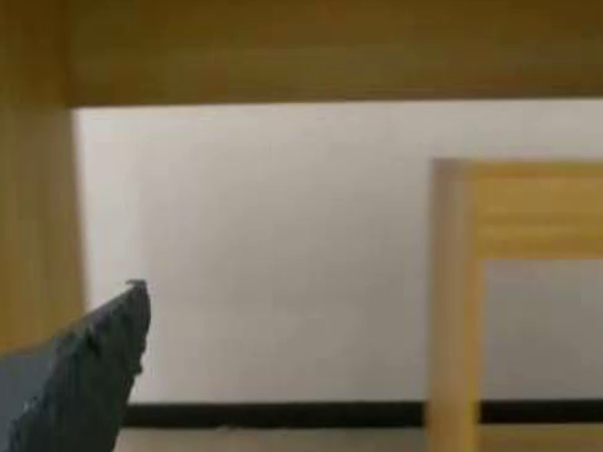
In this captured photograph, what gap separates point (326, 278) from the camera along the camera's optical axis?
1.33 metres

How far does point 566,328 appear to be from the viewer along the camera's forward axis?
126.7cm

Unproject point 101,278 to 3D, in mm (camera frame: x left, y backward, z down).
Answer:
(455, -1378, 94)

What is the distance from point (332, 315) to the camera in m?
1.33

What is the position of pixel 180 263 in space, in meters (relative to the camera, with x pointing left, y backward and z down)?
(0.271, -1.359, 0.068)

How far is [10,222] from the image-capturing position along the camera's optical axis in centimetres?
87.3

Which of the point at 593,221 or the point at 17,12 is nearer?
the point at 593,221

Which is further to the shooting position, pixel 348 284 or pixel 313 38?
pixel 348 284

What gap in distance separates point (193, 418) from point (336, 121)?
604 mm

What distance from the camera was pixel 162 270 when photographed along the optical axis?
1.36m

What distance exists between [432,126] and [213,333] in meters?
0.60

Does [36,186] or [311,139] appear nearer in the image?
[36,186]

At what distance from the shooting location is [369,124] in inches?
51.65

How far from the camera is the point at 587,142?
1267 mm

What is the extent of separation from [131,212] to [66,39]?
391 millimetres

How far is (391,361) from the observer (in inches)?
51.71

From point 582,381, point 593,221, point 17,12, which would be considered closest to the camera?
point 593,221

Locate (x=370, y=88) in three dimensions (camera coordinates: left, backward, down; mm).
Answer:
(-118, -1005, -171)

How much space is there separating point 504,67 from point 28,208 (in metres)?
0.77

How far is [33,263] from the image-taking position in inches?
36.75

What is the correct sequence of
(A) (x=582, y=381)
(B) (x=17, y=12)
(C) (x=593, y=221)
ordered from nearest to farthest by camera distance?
(C) (x=593, y=221), (B) (x=17, y=12), (A) (x=582, y=381)

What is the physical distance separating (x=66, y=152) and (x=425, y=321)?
77.1cm

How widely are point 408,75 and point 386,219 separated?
1.200 ft
